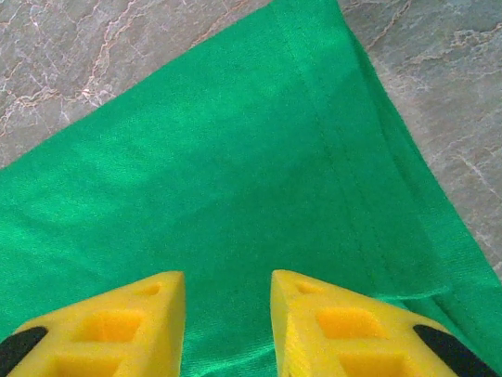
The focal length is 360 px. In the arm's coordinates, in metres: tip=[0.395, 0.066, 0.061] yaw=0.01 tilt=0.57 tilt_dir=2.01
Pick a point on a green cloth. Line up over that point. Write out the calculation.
Green cloth: pixel (263, 154)
Where the gripper would land: (257, 253)
Error right in the image ≈ 0.002 m
Error up in the image ≈ 0.036 m
Image right, in the arm's axes = (cos(yaw), sin(yaw)) = (cos(0.01), sin(0.01)) = (1.000, 0.010)
Image up, in the arm's axes = (-sin(yaw), cos(yaw)) = (-0.010, 1.000)
Move = error right * image right + error up * image up = 0.002 * (1.000, 0.010) + 0.036 * (-0.010, 1.000) = (0.002, 0.036) m
New position = tip + move = (0.395, 0.066) + (0.002, 0.036) = (0.397, 0.102) m
Distance to move = sqrt(0.002^2 + 0.036^2) = 0.036 m
Lined up before the move (within 0.02 m)? 0.036 >= 0.02, so no
